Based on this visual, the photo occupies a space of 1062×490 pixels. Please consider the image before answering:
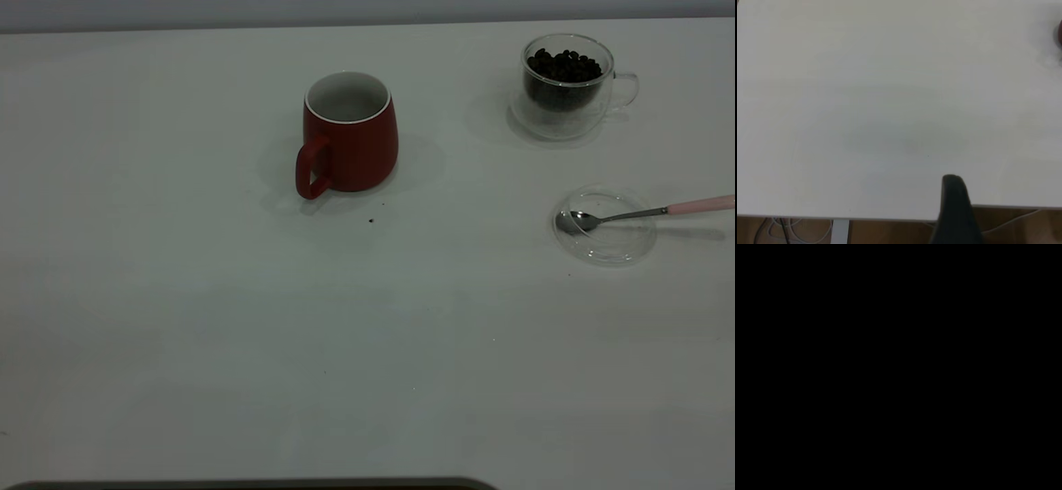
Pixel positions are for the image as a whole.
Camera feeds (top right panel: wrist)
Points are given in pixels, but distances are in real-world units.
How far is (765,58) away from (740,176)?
8.48 inches

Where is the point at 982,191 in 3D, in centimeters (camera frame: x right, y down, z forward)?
(11.9, 9.8, 46.5)

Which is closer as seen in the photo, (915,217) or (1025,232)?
(915,217)

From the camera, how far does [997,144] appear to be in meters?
0.495

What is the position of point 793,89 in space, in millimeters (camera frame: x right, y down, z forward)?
(-186, -61, 534)

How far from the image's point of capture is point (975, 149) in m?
0.491

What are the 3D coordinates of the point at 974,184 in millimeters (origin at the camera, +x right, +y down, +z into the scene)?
(108, 88, 469)

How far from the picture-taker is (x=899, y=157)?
485 millimetres

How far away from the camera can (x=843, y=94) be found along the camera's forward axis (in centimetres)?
53.0

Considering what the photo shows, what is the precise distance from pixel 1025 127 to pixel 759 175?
42.1cm

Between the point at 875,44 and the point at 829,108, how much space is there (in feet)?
0.490

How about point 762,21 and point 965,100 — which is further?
point 762,21

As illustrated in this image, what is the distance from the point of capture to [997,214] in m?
1.432

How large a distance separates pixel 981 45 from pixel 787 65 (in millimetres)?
351

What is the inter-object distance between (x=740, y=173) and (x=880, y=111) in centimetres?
23.2

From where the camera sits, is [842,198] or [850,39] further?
[850,39]

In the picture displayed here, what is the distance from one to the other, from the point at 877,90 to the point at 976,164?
20.5 centimetres

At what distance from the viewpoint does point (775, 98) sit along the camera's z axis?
52.6cm

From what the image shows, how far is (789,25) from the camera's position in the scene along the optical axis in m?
0.591

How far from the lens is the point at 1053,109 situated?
0.521m

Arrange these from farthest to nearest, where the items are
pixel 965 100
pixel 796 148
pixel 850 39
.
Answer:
pixel 850 39 > pixel 965 100 > pixel 796 148

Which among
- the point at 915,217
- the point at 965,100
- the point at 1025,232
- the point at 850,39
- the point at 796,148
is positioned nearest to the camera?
the point at 915,217

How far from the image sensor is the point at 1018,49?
0.570m
